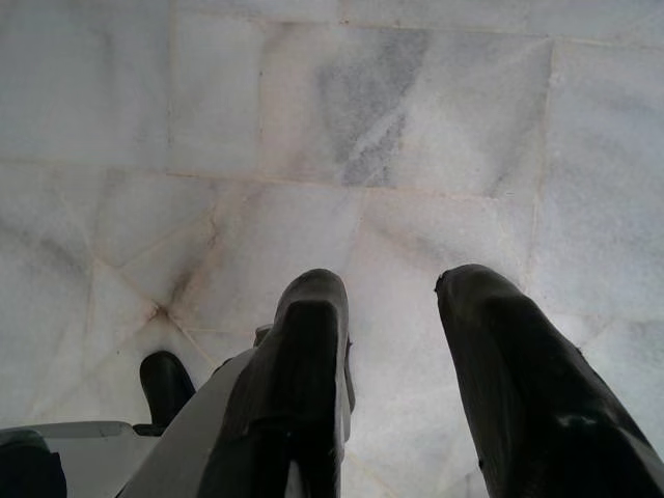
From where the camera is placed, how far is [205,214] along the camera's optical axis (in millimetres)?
667

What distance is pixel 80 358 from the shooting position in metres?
0.678

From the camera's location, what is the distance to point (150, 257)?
67.2cm

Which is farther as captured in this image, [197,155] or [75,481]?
[197,155]

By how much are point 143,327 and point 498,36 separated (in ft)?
2.371

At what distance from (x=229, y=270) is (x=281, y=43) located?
0.372 metres

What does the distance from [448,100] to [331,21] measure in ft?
0.738

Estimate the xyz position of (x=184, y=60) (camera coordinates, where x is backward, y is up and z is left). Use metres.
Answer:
(-0.679, 0.296, 0.241)

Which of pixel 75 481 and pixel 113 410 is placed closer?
pixel 75 481

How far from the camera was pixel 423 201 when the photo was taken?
2.116 feet

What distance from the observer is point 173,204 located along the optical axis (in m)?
0.672

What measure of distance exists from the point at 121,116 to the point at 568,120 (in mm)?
706

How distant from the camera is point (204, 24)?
67.8 cm

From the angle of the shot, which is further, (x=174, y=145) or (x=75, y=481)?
(x=174, y=145)

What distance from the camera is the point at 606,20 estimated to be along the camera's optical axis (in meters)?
0.636

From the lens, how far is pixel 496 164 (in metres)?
0.640

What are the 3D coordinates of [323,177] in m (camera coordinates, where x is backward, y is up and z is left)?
(-0.656, 0.102, 0.014)
